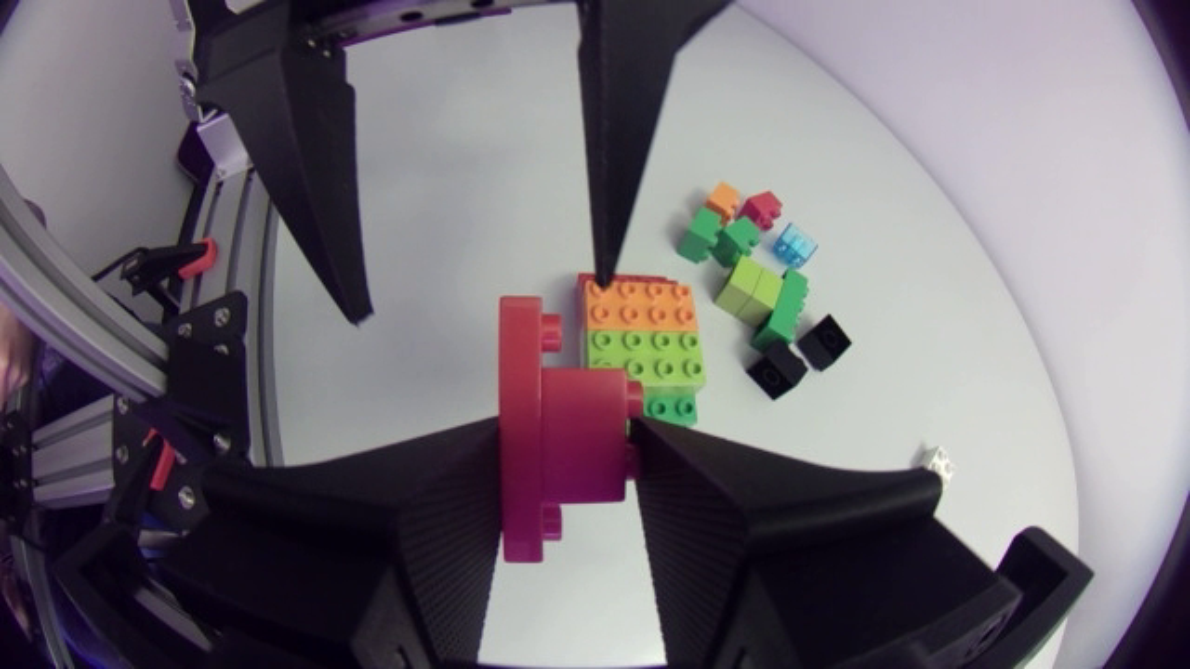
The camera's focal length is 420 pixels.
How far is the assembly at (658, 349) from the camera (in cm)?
22.6
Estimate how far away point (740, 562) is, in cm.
3.9
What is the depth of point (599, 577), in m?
0.209
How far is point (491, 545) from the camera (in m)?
0.082
